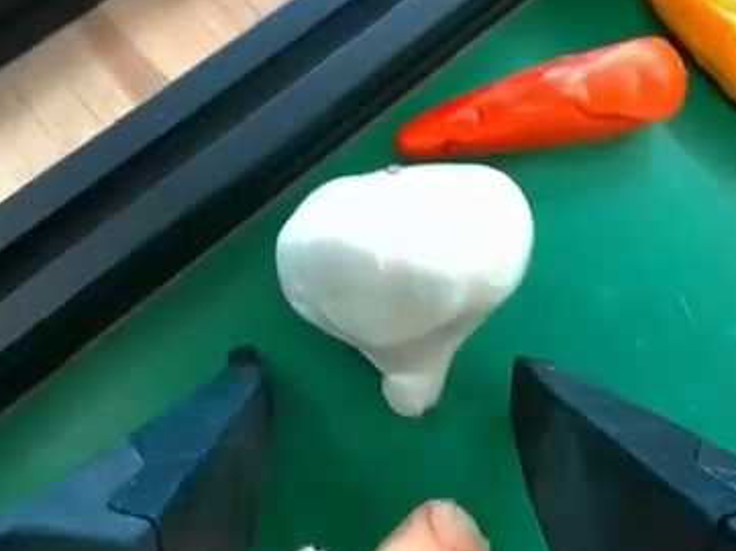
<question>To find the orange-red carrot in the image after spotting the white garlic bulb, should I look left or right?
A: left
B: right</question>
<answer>B</answer>
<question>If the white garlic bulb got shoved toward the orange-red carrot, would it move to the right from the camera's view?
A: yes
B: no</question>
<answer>A</answer>
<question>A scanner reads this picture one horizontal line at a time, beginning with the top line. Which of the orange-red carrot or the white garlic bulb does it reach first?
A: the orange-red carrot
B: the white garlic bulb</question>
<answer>A</answer>
